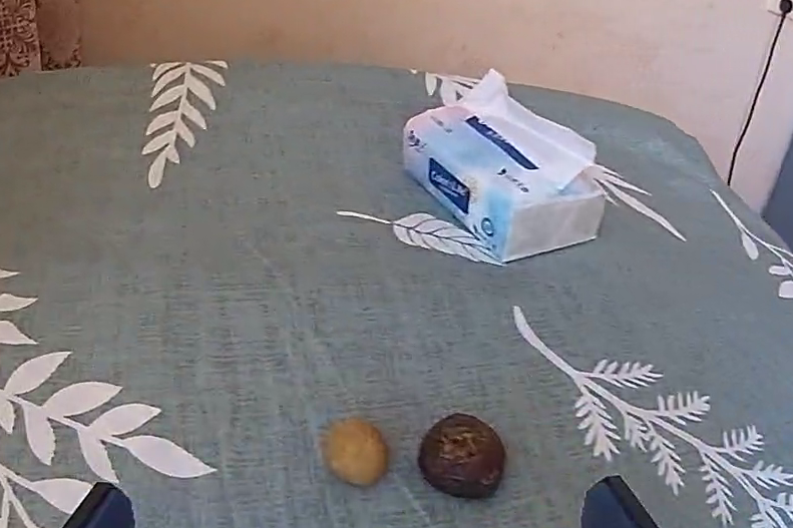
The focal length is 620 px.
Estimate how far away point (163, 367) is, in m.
0.294
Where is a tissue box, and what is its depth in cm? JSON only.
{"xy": [455, 154], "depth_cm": 40.2}
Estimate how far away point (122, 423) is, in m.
0.267
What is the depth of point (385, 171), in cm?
45.1
